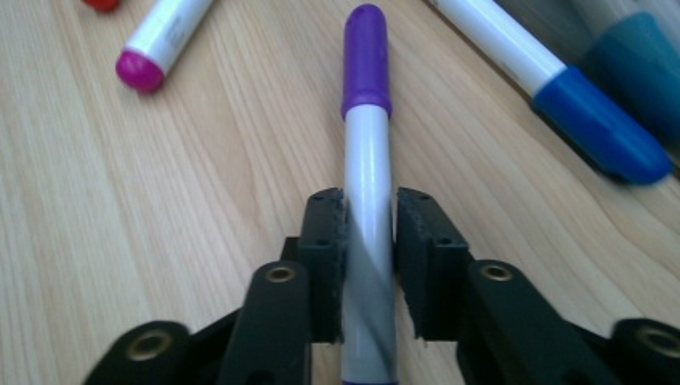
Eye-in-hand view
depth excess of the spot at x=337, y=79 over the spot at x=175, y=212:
2.0 cm
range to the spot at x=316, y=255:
6.7 cm
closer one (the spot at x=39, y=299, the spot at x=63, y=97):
The spot at x=39, y=299
